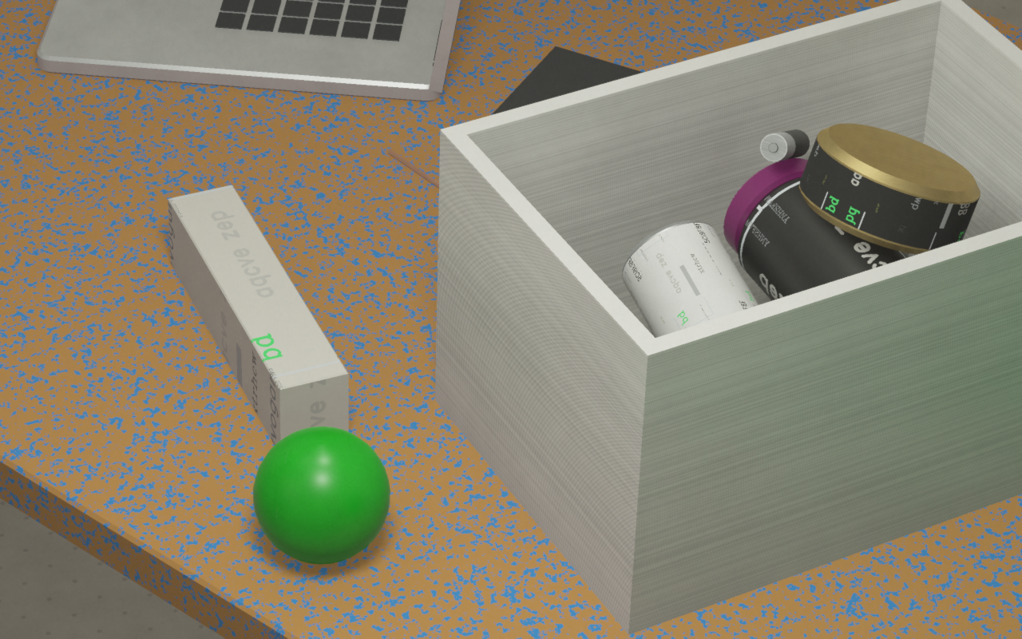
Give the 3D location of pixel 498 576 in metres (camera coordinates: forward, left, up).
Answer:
(1.600, 0.006, -0.125)

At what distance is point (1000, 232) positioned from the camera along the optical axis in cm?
154.9

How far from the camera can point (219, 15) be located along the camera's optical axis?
77.66 inches

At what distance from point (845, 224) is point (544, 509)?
20.5 cm

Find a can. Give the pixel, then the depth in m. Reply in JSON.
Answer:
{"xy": [889, 188], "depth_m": 1.574}

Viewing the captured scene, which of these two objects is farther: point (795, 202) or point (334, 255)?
point (334, 255)

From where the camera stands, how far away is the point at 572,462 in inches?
61.89

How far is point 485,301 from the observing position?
1.61 metres

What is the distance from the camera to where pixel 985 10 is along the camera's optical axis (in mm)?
3161

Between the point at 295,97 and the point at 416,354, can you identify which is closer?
the point at 416,354

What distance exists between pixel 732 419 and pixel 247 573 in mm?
256

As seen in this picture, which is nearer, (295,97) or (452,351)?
(452,351)

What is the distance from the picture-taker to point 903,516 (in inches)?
63.90

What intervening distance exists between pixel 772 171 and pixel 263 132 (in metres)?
0.37

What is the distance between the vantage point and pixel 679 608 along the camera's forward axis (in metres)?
1.58

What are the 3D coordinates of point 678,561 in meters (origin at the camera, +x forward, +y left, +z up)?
(1.557, -0.079, -0.115)

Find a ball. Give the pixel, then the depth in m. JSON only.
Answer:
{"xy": [321, 495], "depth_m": 1.560}

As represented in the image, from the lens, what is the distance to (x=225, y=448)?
1671 mm

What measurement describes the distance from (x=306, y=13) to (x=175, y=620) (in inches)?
25.01
